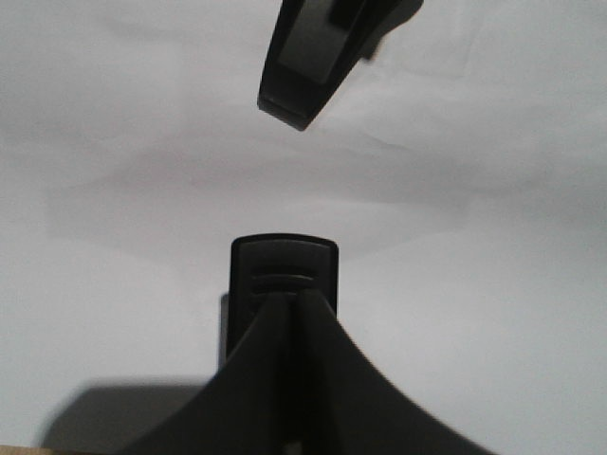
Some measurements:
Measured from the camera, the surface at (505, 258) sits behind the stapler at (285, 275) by 9.6 centimeters.
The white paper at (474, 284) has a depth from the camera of 21.9 centimeters.
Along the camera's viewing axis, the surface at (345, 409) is 6.8 centimeters out.
